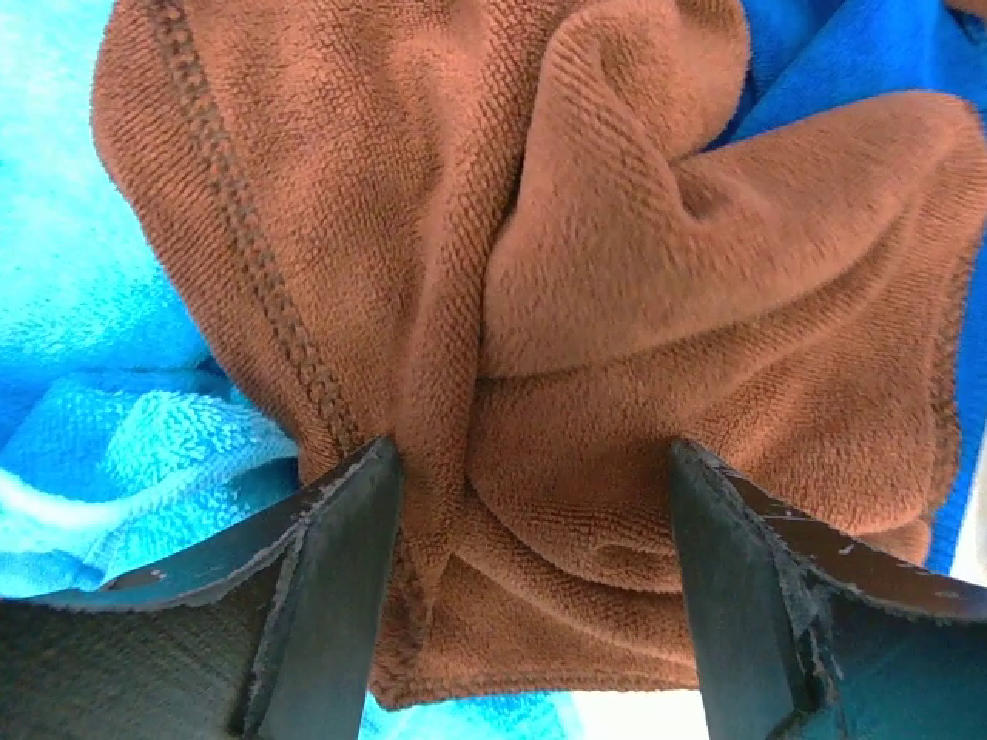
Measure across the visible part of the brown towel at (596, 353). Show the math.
Actual size ≈ 15.7 cm
Endpoints: (215, 353), (953, 353)
Size in the image = 953 − 215 = 738 px
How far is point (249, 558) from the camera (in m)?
0.082
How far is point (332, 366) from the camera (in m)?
0.126
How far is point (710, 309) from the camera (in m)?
0.117
